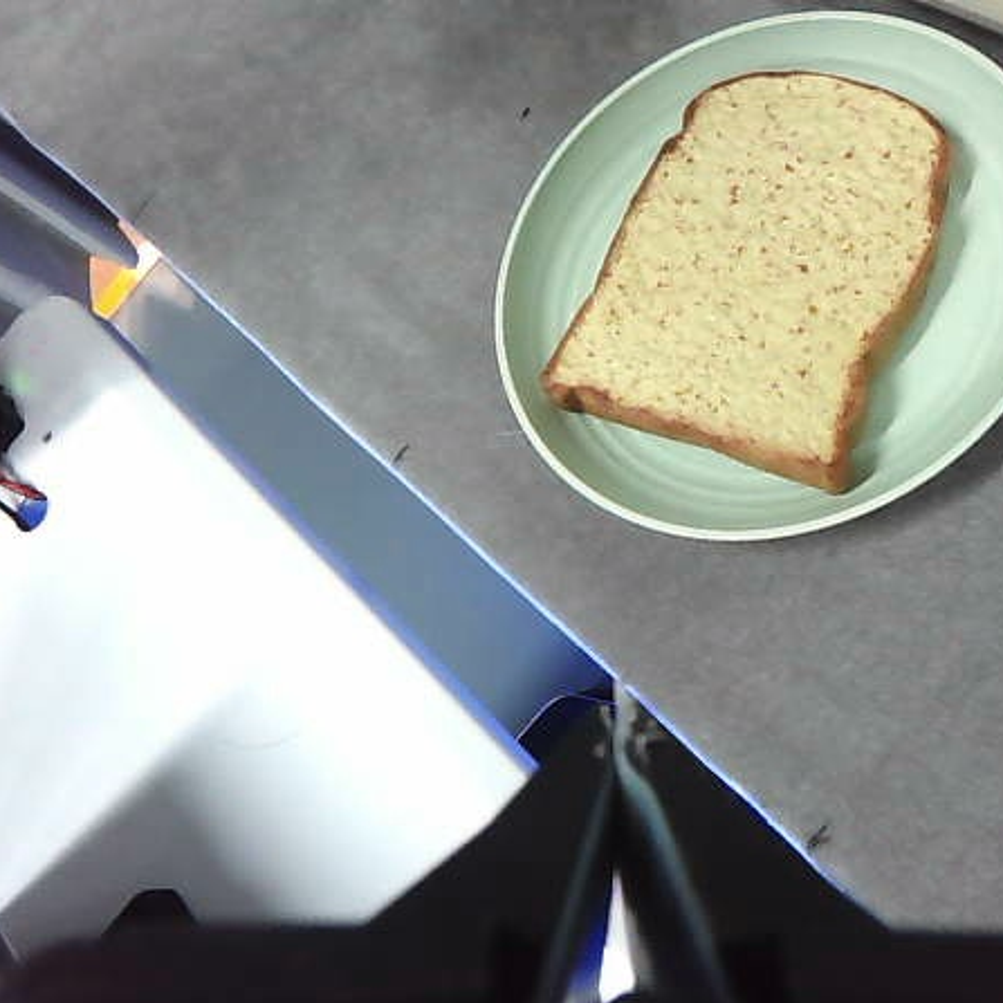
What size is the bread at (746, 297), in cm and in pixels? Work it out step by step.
True span ≈ 14.4 cm
Endpoints: (690, 441), (832, 78)
Span in the image = √((832 − 690)² + (441 − 78)²) = 390 px
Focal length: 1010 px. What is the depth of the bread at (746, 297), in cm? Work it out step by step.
Distance from the camera = focal length × true span / span in the image = 1010 × 14.4 / 390 = 37.3 cm
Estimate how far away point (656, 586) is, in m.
0.356
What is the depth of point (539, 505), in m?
0.384
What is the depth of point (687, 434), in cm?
34.7
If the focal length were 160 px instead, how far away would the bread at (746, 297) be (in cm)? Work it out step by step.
Distance from the camera = focal length × true span / span in the image = 160 × 14.4 / 390 = 5.9 cm
